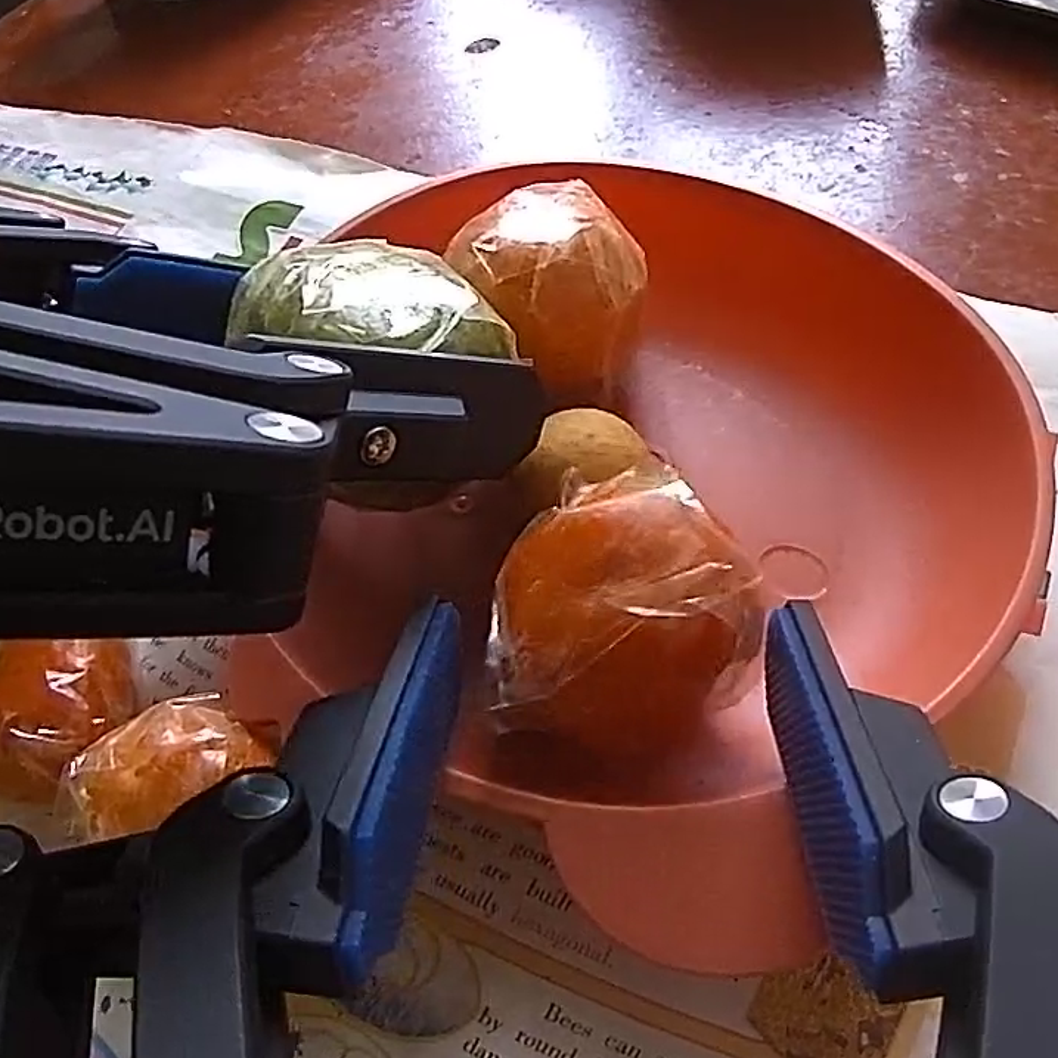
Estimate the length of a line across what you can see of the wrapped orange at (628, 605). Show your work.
True span ≈ 3.7 cm
Opposite edges: (588, 748), (662, 487)
Span in pixels = √((662 - 588)² + (748 - 487)²) = 271 px
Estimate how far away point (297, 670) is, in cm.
12.6
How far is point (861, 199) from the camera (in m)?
0.23
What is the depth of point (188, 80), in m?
0.32
